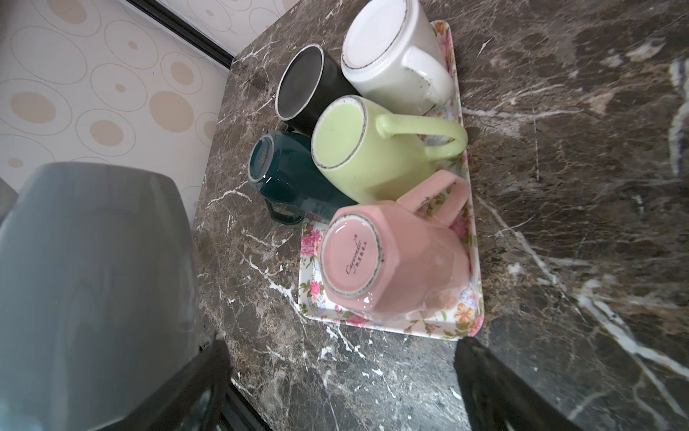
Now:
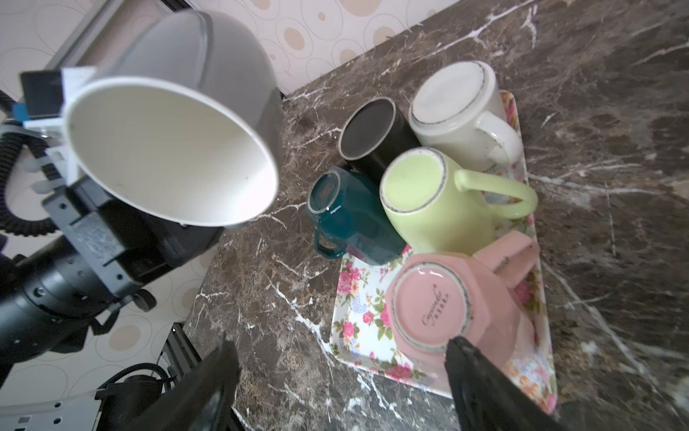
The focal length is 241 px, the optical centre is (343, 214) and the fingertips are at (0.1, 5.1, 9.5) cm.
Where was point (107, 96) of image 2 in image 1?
out of view
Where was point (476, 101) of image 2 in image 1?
[400, 36]
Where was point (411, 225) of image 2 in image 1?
[343, 179]
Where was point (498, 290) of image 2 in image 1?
[414, 230]
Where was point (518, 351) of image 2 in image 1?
[454, 282]
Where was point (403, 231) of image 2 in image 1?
[342, 187]
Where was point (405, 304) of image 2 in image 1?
[332, 257]
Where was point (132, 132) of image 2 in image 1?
out of view
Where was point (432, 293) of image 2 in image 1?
[354, 243]
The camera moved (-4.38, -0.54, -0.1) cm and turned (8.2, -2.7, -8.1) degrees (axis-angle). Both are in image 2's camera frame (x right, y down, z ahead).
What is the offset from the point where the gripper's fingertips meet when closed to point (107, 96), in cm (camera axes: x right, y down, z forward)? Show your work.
Match in image 1: out of view, so can't triangulate
Estimated depth ≈ 9.2 cm
Right of the camera ≈ -9.1 cm
Down from the camera ≈ -4.2 cm
From the fingertips = (right, down, depth) - fingertips = (-9.1, -4.2, 9.2) - (0.1, 5.1, 9.5) = (-9.2, -9.3, -0.3) cm
Between the fingers? no
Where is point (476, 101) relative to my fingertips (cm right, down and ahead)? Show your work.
Match in image 1: (400, 36)
Lens distortion: small
With the camera's turn undone = (400, 36) rotated by (-8.2, 2.7, 8.1) degrees = (427, 92)
Disparity in x = 427 - 476 = -49 px
Pixels from centre = 427 - 343 = 84 px
Depth = (focal length * move right - pixels from centre * move ahead) / disparity = (241 * (-4.38) - 84 * (-0.1)) / (-49) = (-1055.58 - (-8.4)) / (-49) = -1047.18 / (-49) = 21.4 cm
Right of the camera ≈ 11.8 cm
Down from the camera ≈ -9.3 cm
From the fingertips = (right, down, depth) - fingertips = (11.8, -9.3, 21.4) - (0.1, 5.1, 9.5) = (11.7, -14.4, 11.9) cm
Between the fingers? no
